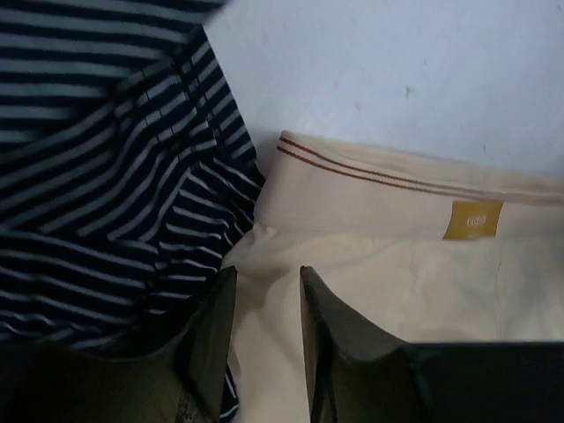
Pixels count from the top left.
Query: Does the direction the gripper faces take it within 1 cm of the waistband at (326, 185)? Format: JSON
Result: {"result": false}
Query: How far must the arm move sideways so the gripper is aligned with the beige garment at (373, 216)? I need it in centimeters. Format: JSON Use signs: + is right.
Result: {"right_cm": 5.2}
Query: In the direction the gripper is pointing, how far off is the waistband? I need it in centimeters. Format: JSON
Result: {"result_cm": 3.6}
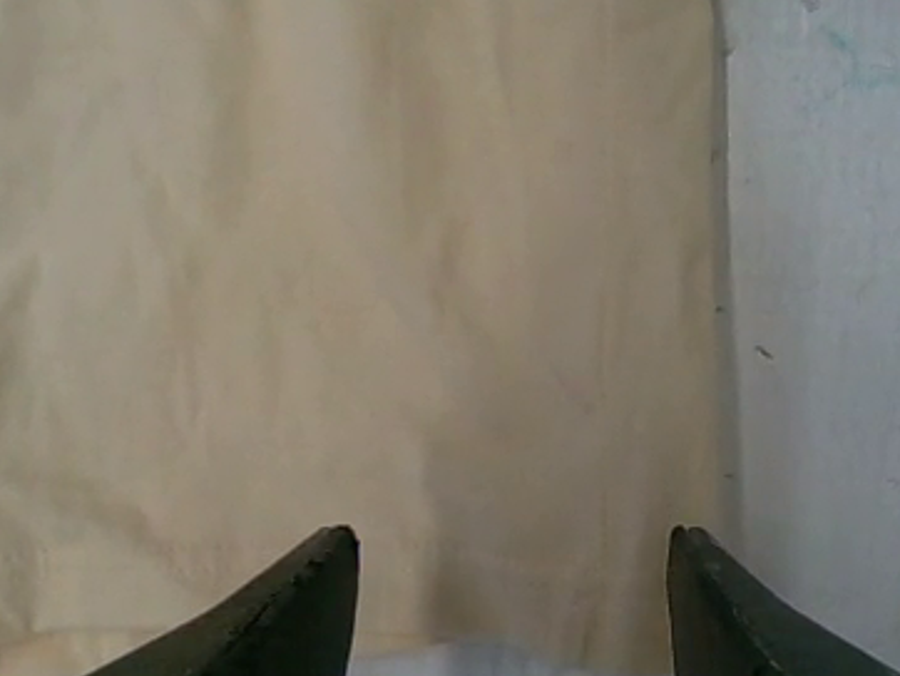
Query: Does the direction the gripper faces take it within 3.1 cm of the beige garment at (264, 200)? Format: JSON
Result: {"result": false}
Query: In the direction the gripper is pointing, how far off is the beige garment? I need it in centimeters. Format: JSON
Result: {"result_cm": 6.8}
